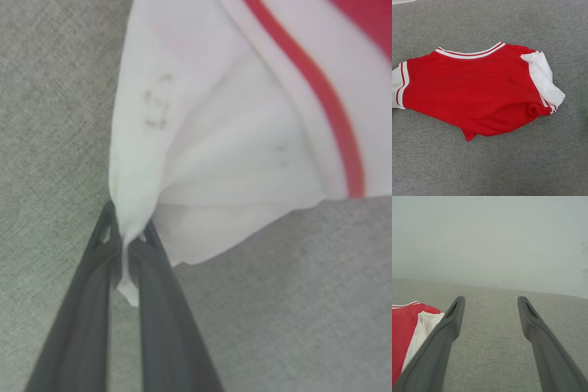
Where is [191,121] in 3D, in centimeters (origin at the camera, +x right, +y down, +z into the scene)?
(-0.1, -2.3, 8.3)

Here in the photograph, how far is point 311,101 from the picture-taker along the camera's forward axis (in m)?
0.083

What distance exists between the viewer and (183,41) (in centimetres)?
7.7

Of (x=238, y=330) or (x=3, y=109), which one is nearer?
(x=3, y=109)

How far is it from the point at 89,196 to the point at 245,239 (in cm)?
6.0

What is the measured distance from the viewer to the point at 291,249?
10.3cm

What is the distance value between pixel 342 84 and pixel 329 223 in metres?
0.045

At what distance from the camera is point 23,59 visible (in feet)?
0.273

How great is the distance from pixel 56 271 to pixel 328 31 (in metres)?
0.126

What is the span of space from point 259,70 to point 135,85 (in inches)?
1.46

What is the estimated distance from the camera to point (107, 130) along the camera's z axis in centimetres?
9.0

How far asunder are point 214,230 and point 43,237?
0.227ft

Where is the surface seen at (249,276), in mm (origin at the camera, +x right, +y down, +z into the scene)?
(19, 30, 106)

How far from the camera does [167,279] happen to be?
0.067 metres

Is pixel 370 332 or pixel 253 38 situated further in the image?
pixel 370 332

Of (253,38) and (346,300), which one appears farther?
(346,300)

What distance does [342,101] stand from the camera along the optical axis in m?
0.084

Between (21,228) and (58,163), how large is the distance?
0.034 meters

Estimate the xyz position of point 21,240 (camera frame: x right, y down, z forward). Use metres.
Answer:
(-0.073, 0.019, 0.101)

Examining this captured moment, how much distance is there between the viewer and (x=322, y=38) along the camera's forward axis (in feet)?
0.263

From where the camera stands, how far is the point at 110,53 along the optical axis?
8.4cm
